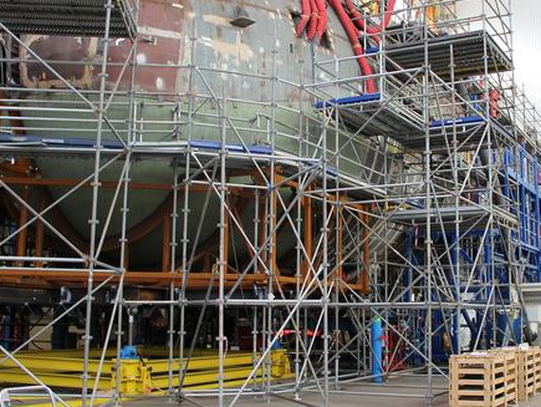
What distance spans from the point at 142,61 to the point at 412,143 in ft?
21.3

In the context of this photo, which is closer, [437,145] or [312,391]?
[312,391]

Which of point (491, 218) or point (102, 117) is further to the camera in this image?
point (491, 218)

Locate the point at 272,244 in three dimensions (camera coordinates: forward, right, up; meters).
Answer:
(12.66, 0.04, -0.68)

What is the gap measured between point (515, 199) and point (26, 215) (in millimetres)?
14023

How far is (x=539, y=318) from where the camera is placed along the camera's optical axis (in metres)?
19.9

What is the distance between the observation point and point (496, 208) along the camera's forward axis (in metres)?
15.7

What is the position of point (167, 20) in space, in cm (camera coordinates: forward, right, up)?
(1406, -189, 336)

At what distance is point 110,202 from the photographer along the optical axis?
14678mm

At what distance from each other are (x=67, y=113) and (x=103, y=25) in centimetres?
226

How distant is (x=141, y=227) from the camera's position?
14.7 meters

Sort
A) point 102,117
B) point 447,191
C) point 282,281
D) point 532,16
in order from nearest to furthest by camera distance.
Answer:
point 102,117 → point 282,281 → point 447,191 → point 532,16

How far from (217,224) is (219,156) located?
1793 mm

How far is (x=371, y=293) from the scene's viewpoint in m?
17.1

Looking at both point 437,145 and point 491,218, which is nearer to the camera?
point 491,218

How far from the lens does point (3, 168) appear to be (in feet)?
46.1

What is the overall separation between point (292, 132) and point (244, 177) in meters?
1.47

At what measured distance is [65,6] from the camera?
11.8 meters

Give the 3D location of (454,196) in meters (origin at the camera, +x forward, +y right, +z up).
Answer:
(14.66, 3.58, 0.14)

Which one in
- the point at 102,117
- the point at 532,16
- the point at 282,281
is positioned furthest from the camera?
the point at 532,16

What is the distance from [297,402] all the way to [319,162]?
398 cm

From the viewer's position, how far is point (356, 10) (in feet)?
60.0

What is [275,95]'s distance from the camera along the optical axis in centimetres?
1463
